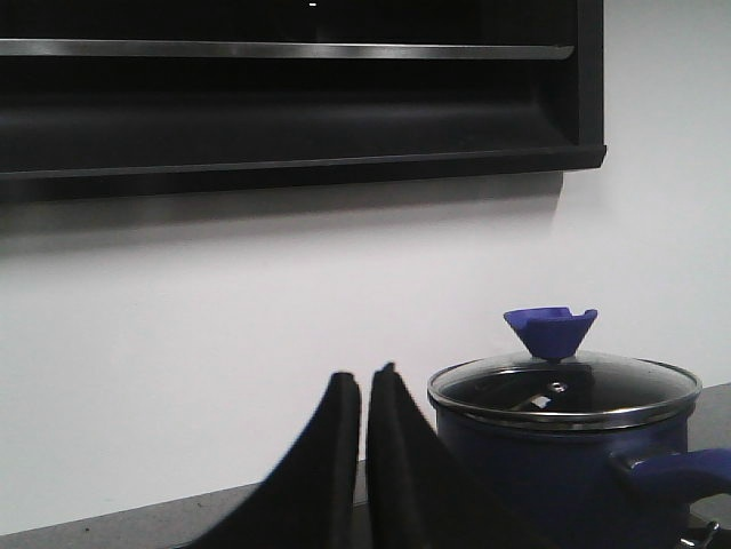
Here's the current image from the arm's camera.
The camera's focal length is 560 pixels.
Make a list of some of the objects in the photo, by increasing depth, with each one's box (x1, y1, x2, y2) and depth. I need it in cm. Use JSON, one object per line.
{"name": "dark blue cooking pot", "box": [429, 308, 731, 549], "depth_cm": 30.1}
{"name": "glass pot lid", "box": [428, 308, 701, 430], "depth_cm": 34.3}
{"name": "black wall shelf", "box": [0, 0, 605, 201], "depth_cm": 50.3}

